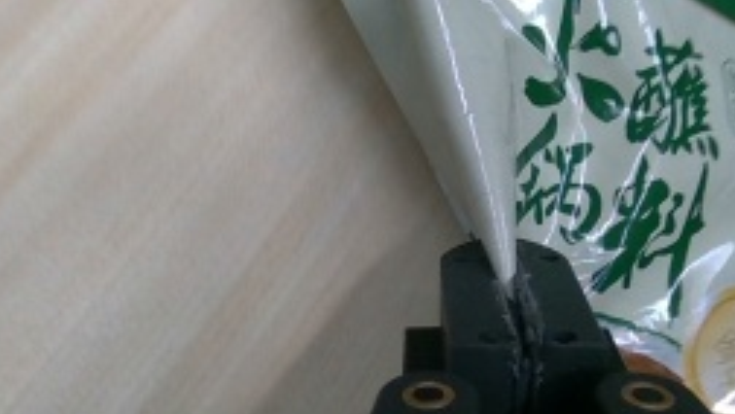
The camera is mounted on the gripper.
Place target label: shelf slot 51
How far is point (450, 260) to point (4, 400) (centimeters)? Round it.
8 centimetres
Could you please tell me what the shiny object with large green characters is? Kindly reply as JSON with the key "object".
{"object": "plastic packet"}
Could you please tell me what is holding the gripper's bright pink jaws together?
The jaws are black, not pink.
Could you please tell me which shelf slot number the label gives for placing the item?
Slot 51
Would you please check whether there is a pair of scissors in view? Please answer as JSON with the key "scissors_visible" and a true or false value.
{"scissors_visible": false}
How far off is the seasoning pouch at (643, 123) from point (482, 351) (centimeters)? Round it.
5 centimetres
